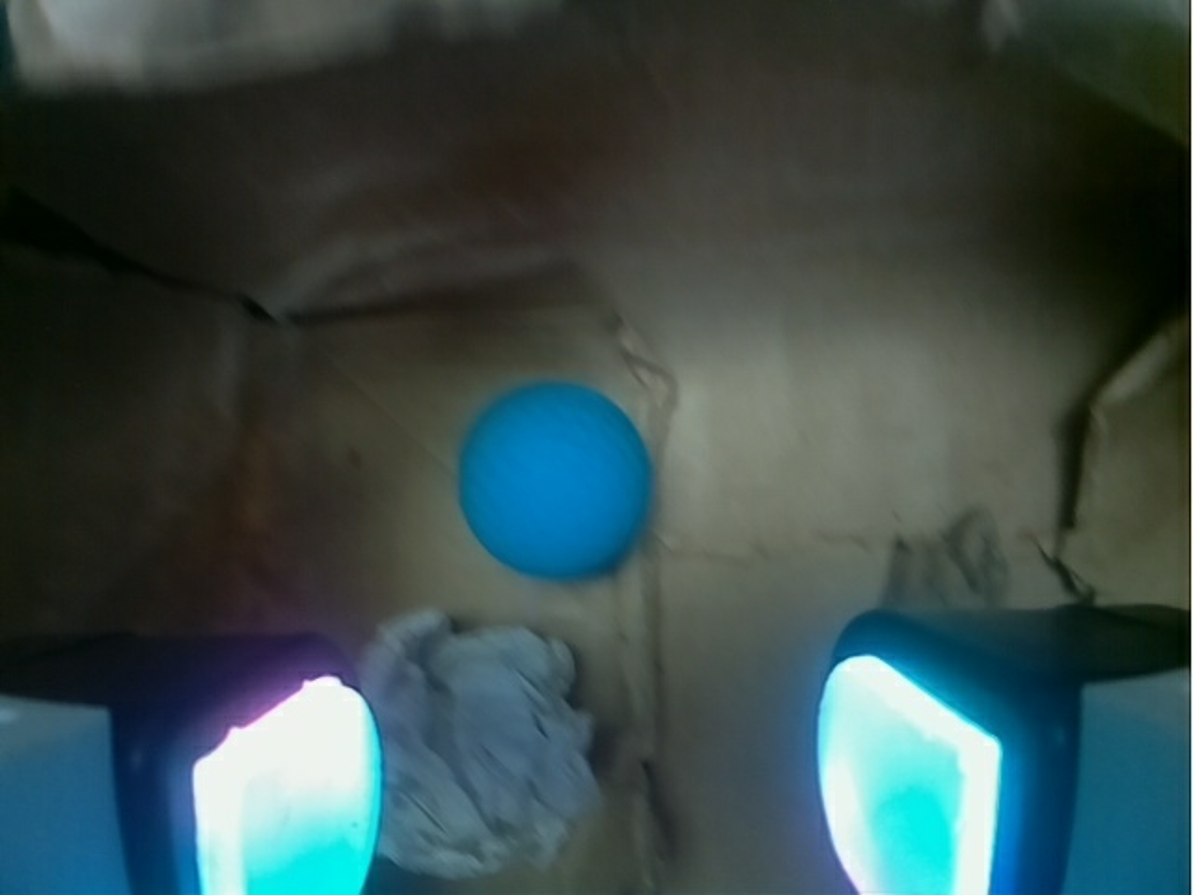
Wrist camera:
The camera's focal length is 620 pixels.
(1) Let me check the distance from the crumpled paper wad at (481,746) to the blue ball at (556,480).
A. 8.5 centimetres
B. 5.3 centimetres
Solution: B
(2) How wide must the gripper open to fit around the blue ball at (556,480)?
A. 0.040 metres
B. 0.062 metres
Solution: A
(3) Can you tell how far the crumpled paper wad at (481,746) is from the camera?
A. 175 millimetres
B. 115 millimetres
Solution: B
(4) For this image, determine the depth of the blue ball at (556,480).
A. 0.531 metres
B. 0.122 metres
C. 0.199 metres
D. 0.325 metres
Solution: B
